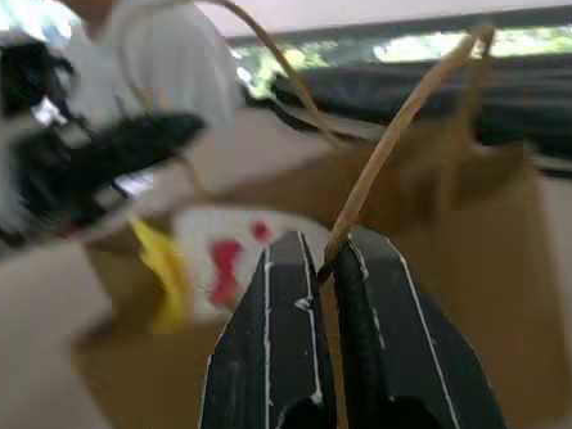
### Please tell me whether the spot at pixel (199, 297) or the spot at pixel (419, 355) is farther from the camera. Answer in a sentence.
For the spot at pixel (199, 297) versus the spot at pixel (419, 355), the deeper object is the spot at pixel (199, 297).

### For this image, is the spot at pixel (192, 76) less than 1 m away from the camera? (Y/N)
Y

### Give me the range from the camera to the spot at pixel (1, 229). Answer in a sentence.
The photo places the spot at pixel (1, 229) at a depth of 0.292 m.

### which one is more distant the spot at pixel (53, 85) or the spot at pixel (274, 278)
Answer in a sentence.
Of the spot at pixel (53, 85) and the spot at pixel (274, 278), the one farther from the camera is the spot at pixel (53, 85).

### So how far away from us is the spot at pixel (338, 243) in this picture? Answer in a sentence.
The camera sees the spot at pixel (338, 243) at a depth of 0.088 m.

